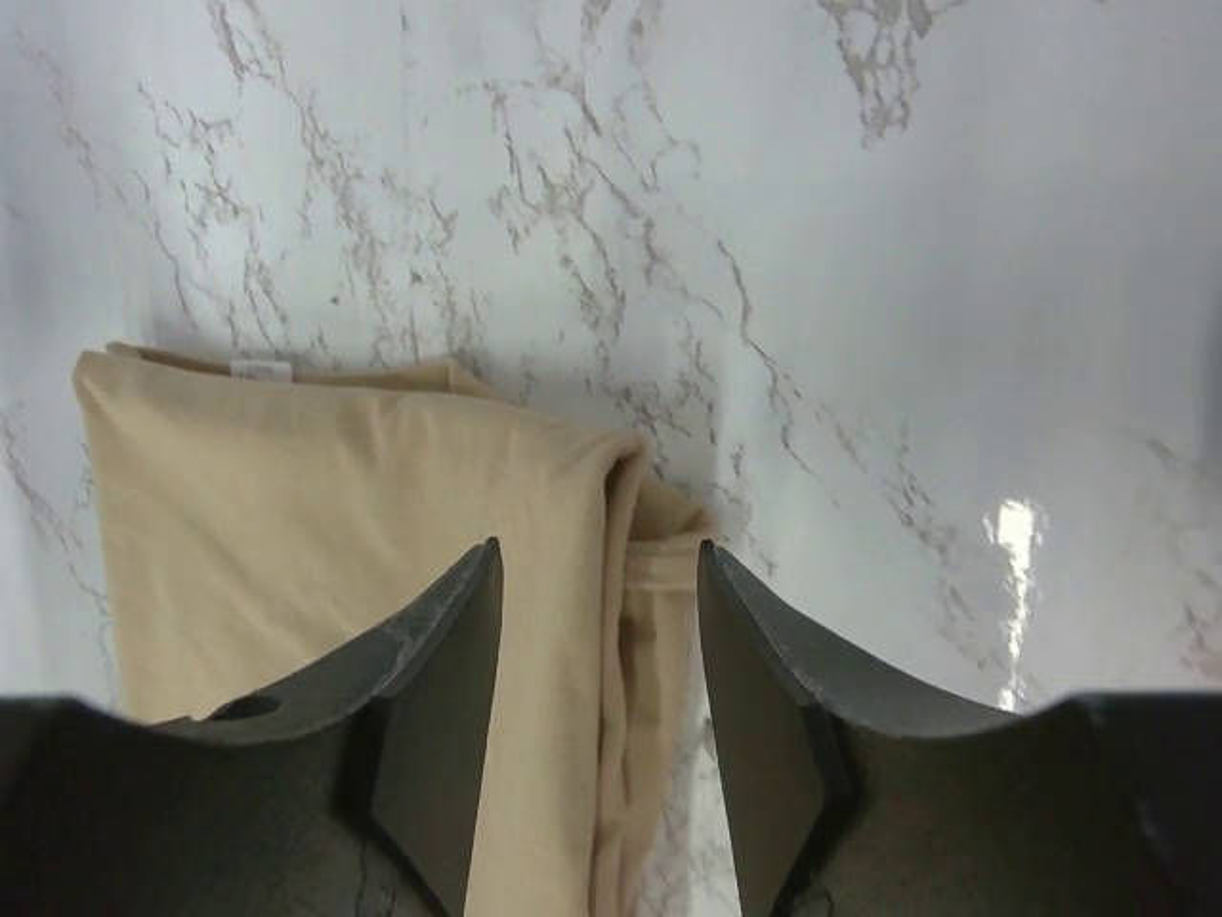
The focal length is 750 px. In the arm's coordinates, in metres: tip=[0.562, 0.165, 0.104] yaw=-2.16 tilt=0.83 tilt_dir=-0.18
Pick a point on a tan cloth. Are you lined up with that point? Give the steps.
Tan cloth: at (277, 514)
Spot straight below the gripper: (712, 496)
Offset right in the image ~ -0.159 m
Offset up in the image ~ -0.015 m
Image right, in the arm's axes = (cos(yaw), sin(yaw)) = (cos(-2.16), sin(-2.16)) = (-0.556, -0.831)
Image up, in the arm's axes = (-sin(yaw), cos(yaw)) = (0.831, -0.556)
Move = offset right * image right + offset up * image up = -0.159 * (-0.556, -0.831) + (-0.015) * (0.831, -0.556) = (0.076, 0.140) m
New position = tip + move = (0.562, 0.165) + (0.076, 0.140) = (0.638, 0.305) m
Length of the move = sqrt(0.076**2 + 0.140**2) = 0.159 m
Lined up (within 0.02 m)? 0.159 >= 0.02, so no
